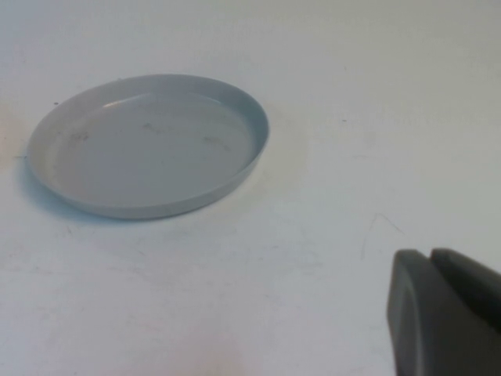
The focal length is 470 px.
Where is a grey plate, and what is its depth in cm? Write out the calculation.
Location: (146, 146)
Endpoints: (28, 162), (268, 132)
Span in pixels = sqrt((268 - 28)^2 + (162 - 132)^2) = 242 px
Physical span ≈ 18.8 cm
Depth = focal length * physical span / span in pixels = 470 * 18.8 / 242 = 36.5 cm
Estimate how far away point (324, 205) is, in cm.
34.5
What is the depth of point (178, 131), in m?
0.413
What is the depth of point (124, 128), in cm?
41.7
